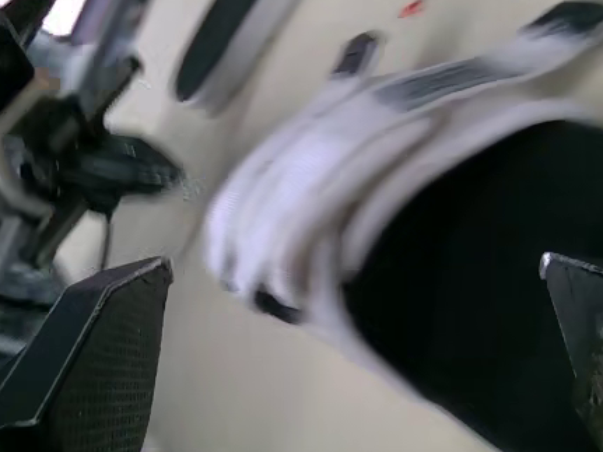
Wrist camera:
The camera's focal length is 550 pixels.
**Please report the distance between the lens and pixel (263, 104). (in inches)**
14.7 in

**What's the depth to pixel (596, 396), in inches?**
3.3 in

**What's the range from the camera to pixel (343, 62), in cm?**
22.8 cm

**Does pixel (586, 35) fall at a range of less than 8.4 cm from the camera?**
No

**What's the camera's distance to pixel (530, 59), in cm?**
18.3 cm

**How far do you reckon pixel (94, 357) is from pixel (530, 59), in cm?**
16.9 cm

